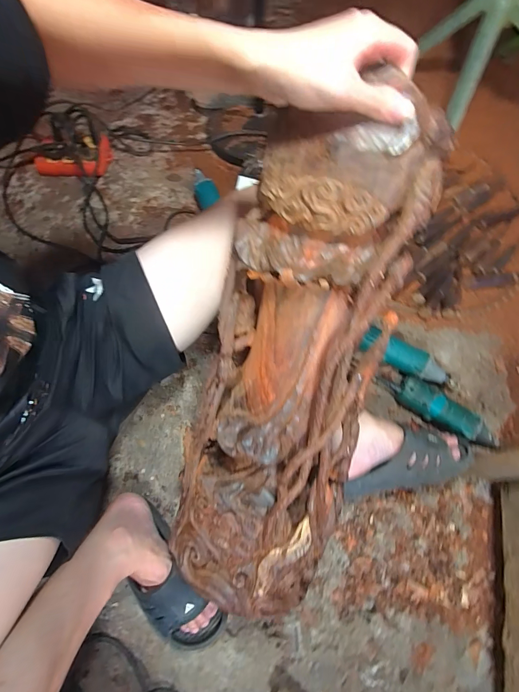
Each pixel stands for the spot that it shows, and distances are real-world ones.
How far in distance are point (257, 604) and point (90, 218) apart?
2.762ft

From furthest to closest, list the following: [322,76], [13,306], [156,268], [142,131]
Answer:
[142,131] > [156,268] > [13,306] > [322,76]

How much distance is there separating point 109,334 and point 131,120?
781 millimetres

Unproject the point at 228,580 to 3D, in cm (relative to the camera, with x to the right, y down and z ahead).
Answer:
(-3.7, 28.5, 41.8)

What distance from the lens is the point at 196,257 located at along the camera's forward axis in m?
0.520

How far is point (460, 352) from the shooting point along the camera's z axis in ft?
2.364

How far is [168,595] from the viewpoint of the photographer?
490 mm

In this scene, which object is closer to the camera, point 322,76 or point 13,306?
point 322,76

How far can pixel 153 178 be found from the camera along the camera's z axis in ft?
2.889

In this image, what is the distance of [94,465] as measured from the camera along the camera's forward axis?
0.470 metres

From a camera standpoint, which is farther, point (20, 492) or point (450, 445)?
point (450, 445)

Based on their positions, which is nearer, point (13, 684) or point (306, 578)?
point (13, 684)

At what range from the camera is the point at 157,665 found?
1.704ft

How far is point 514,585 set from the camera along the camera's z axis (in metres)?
0.489

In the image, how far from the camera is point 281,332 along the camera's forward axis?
37.7 cm

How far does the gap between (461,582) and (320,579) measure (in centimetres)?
23.6

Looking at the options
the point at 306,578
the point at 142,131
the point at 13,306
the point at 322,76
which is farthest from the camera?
the point at 142,131

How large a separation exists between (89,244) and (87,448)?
1.773 ft

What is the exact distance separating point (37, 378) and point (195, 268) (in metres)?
0.256

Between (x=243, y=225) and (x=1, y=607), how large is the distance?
424 mm

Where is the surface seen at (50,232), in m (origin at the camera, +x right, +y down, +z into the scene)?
(-0.490, -0.267, 0.807)

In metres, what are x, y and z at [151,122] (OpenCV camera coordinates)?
(-0.297, -0.612, 0.944)

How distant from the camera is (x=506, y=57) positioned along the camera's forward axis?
105.7cm
